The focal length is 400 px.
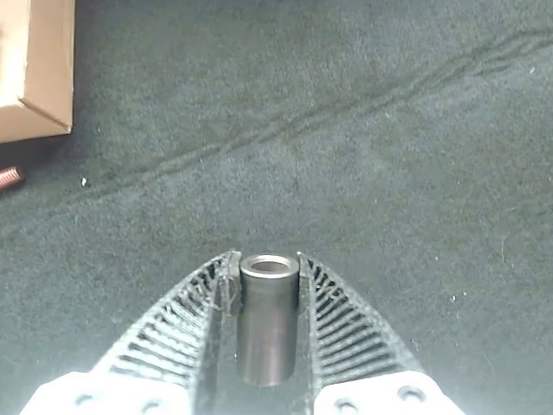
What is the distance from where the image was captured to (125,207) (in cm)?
23.1

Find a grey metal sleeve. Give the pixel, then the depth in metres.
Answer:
(266, 325), 0.124 metres

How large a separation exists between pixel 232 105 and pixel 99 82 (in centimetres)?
9.0

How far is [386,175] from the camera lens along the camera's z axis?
0.206 m

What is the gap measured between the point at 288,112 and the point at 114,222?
0.380ft

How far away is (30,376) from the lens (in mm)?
224

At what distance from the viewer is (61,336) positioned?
22.5 centimetres

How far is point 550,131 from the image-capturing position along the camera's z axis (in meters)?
0.195

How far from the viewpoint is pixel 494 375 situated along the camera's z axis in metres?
0.182

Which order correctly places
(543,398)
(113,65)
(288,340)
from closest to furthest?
(288,340) < (543,398) < (113,65)

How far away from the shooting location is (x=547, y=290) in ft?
0.604

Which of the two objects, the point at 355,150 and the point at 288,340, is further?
the point at 355,150

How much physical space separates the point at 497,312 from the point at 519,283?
17mm

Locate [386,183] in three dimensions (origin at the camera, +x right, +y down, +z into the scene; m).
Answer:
(0.056, -0.012, 0.206)

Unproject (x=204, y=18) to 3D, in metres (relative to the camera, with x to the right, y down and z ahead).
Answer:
(-0.044, -0.115, 0.247)

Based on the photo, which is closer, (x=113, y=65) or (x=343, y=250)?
(x=343, y=250)

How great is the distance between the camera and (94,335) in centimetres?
22.1

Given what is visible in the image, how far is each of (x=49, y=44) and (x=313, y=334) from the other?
0.777 ft
